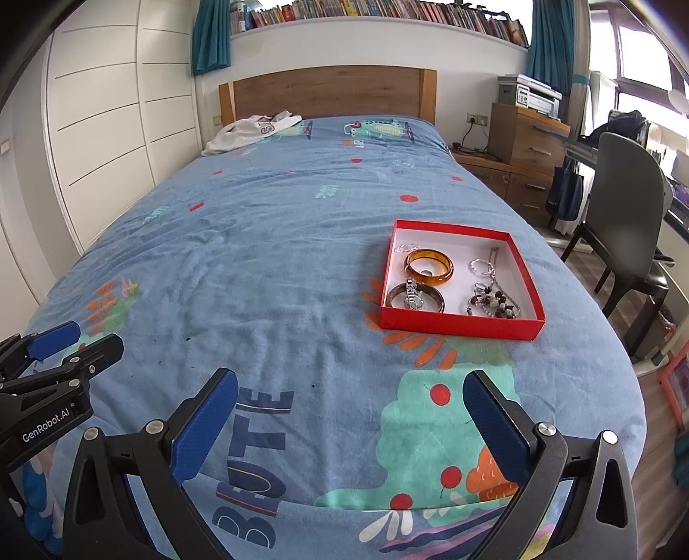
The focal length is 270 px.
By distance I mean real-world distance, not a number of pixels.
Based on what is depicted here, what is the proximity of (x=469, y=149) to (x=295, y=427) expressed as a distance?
2017 millimetres

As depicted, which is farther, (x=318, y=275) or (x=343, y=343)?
(x=318, y=275)

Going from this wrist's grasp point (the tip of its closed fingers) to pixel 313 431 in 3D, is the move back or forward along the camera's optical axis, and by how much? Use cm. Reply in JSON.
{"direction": "forward", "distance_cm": 8.8}

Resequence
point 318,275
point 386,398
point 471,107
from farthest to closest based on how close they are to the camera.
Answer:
1. point 471,107
2. point 318,275
3. point 386,398

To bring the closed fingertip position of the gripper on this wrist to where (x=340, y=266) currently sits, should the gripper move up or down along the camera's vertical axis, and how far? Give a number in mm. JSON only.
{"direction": "up", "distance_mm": 77}

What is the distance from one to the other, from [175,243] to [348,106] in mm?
1592

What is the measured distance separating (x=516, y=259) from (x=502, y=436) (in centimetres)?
36.5

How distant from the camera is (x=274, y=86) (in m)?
1.385

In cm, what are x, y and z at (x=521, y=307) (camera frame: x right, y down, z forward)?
(23.7, 1.8, 31.4)

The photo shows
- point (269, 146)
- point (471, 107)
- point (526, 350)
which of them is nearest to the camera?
point (526, 350)

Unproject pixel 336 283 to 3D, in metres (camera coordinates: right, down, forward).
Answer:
(-0.019, -0.015, 0.357)

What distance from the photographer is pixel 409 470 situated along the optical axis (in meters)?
0.190

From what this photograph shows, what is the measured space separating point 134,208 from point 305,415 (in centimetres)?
101.7

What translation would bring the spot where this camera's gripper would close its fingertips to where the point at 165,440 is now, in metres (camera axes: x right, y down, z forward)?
(-0.056, 0.007, -0.074)

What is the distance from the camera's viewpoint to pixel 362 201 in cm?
57.3

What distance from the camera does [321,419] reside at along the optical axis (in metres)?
0.226

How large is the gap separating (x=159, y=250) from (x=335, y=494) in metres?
0.534

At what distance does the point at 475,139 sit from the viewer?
160.1cm

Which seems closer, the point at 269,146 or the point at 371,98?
the point at 269,146

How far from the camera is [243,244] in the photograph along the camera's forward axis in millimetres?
442

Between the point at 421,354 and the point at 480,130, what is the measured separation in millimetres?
2029

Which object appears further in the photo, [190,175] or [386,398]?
[190,175]

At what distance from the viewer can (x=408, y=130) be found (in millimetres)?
1236

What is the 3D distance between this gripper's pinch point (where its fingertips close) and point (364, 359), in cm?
14.8

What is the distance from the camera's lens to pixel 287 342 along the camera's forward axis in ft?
0.946

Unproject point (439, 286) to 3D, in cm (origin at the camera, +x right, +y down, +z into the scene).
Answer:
(12.3, -1.1, 35.5)

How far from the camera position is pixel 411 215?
1.661 feet
